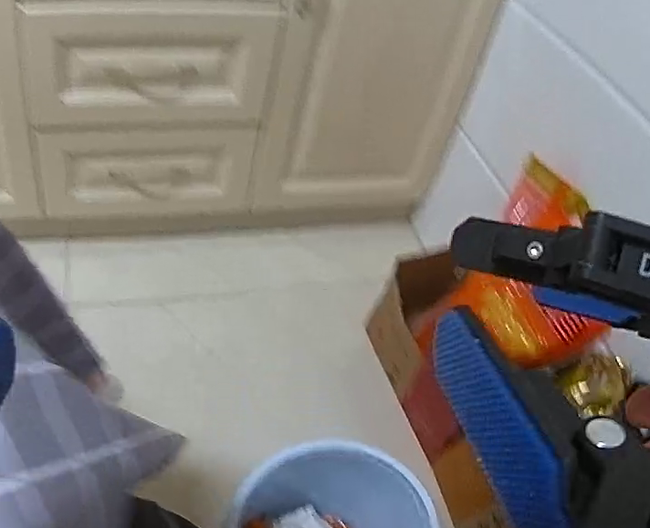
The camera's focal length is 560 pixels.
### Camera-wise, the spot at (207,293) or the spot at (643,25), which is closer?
That would be the spot at (643,25).

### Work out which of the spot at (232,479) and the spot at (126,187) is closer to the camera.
The spot at (232,479) is in front.

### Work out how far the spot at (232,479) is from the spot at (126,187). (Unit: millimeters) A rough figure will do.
Estimated: 558 mm.

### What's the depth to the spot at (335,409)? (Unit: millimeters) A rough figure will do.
I'd say 988 mm.

